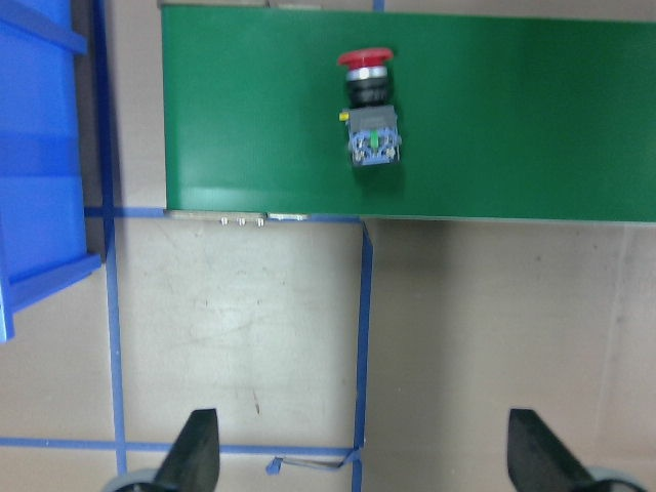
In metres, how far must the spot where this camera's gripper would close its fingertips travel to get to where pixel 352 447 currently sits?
0.35

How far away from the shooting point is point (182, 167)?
36.2 centimetres

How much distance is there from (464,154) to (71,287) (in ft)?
1.23

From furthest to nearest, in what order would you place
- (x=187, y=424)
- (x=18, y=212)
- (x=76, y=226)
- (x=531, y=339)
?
(x=531, y=339), (x=76, y=226), (x=18, y=212), (x=187, y=424)

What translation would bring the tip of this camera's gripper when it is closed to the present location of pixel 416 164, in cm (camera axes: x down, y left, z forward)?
(-12.1, -5.3, 20.0)

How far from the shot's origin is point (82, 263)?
1.353 ft

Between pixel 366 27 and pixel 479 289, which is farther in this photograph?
pixel 479 289

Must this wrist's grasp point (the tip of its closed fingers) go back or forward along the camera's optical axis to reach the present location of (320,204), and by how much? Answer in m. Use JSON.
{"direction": "forward", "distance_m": 0.205}

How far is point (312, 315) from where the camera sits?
454mm

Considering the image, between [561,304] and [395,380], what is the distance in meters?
0.17

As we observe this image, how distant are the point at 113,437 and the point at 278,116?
0.36 m

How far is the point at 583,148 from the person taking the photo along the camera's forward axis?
359 mm

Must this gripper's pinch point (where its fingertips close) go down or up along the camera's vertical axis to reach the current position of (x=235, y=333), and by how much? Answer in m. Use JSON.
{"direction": "down", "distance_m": 0.025}

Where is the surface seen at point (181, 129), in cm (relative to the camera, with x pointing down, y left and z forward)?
(-8.9, 11.2, 35.7)

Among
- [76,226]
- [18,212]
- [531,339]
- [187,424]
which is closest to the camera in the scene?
[187,424]

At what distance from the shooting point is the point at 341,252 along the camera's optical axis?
443mm

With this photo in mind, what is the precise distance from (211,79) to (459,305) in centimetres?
29.5

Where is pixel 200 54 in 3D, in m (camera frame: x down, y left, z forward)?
(-0.141, 0.095, 0.347)

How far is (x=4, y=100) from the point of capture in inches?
12.60

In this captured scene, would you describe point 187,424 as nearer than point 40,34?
Yes

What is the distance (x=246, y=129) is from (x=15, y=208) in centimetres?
17.2

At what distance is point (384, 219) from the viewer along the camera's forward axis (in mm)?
438

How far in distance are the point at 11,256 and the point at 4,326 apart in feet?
0.16

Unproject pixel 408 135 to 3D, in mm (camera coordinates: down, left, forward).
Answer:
(-84, -58, 358)

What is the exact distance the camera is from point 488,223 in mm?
439

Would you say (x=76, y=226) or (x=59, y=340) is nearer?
(x=76, y=226)

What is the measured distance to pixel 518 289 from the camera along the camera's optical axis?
45.0cm
